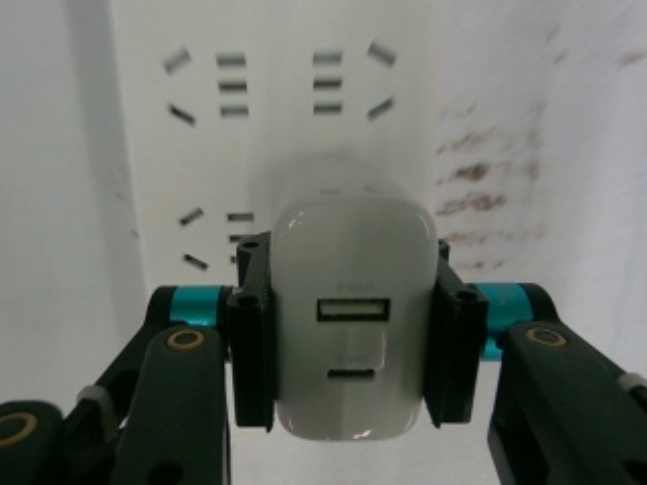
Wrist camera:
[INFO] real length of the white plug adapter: 7.1 cm
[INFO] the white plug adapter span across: 3.0 cm
